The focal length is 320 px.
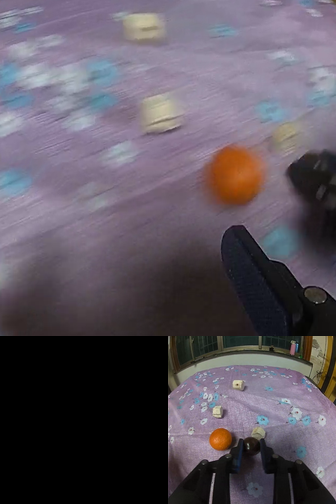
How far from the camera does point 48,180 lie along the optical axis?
0.578 feet

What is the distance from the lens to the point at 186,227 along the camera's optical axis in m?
0.171

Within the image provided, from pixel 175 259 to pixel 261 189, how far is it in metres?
0.070

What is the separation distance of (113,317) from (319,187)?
0.119m

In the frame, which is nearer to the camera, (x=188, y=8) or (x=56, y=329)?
(x=56, y=329)

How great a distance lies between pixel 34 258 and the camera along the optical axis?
147 millimetres

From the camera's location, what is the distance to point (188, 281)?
153 millimetres

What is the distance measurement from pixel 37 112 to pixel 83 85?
0.134 feet

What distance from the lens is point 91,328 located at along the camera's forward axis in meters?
0.132

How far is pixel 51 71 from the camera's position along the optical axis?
8.97 inches

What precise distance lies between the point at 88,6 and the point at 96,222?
0.265 m

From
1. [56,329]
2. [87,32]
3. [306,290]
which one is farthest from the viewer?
[87,32]

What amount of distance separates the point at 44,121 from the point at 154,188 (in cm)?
8.8

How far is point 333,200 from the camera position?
145mm

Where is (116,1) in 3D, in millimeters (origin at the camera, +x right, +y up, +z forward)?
(-53, 189, 334)

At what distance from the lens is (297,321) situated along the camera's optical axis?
0.072m

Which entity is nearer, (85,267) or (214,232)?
(85,267)

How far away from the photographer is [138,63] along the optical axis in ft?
0.769

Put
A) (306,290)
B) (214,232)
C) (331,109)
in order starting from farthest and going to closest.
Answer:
1. (331,109)
2. (214,232)
3. (306,290)

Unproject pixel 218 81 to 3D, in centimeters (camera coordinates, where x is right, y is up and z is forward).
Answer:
(4.0, 6.6, 24.6)

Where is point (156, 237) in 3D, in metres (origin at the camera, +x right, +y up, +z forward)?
(-0.005, -0.036, 0.165)

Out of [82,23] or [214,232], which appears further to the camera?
[82,23]

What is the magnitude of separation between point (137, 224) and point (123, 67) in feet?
0.393
